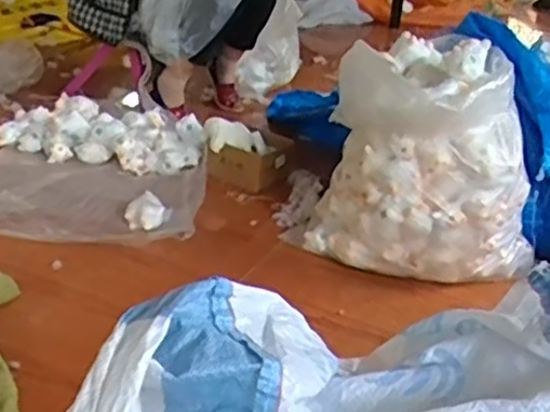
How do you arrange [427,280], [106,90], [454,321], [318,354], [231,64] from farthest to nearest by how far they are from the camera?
[106,90]
[231,64]
[427,280]
[454,321]
[318,354]

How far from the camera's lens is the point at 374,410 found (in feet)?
2.858

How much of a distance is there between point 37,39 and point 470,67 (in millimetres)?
1795

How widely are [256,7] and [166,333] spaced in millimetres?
1470

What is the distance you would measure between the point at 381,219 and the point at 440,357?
501 mm

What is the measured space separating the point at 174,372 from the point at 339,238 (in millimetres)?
841

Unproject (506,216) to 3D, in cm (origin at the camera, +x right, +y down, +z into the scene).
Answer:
(45.4, 2.0, 140.3)

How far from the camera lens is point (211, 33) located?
6.096ft

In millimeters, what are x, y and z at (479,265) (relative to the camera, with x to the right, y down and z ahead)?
(417, 122, 1459)

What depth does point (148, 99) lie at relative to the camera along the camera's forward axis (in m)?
2.025

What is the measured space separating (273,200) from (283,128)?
1.558ft

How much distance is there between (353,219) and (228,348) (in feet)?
2.505

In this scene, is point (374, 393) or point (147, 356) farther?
point (374, 393)

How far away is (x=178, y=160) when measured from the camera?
1.828 m

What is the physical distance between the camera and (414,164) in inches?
53.43

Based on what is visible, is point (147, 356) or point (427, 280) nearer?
point (147, 356)

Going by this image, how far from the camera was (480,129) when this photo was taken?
134.2 centimetres

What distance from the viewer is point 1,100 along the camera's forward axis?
2125 mm

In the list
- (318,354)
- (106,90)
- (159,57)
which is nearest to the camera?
(318,354)

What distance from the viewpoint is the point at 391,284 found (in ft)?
4.802

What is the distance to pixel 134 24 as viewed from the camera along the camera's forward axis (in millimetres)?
1956

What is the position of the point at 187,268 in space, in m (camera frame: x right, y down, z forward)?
(-0.179, 0.127, 1.490)
